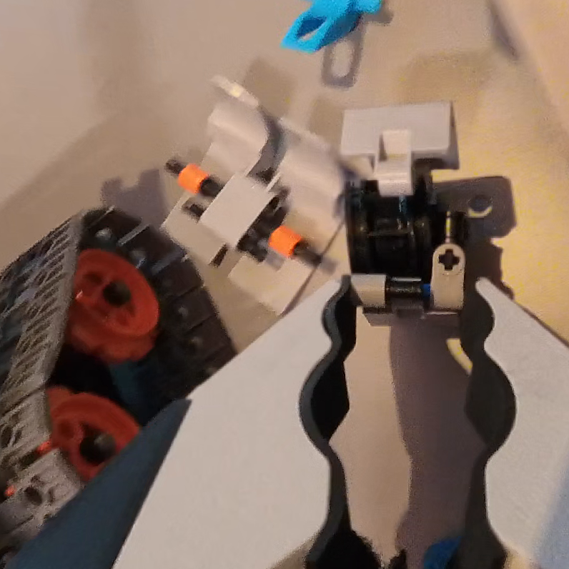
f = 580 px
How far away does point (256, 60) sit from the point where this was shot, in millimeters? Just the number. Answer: 208
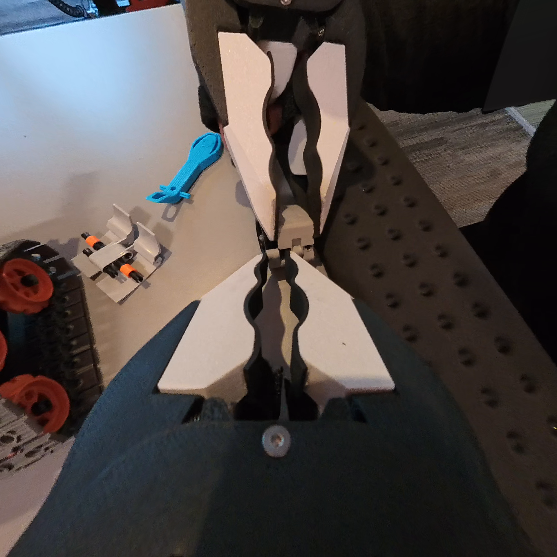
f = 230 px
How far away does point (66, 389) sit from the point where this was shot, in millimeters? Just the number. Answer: 141
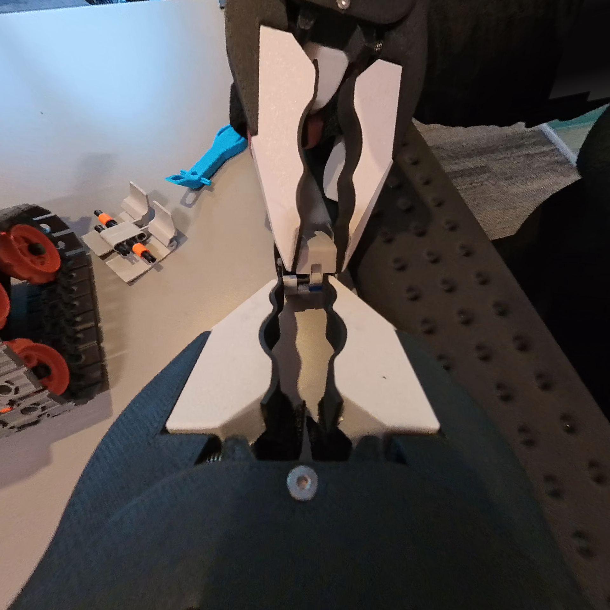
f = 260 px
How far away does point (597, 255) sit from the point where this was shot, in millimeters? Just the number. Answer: 160
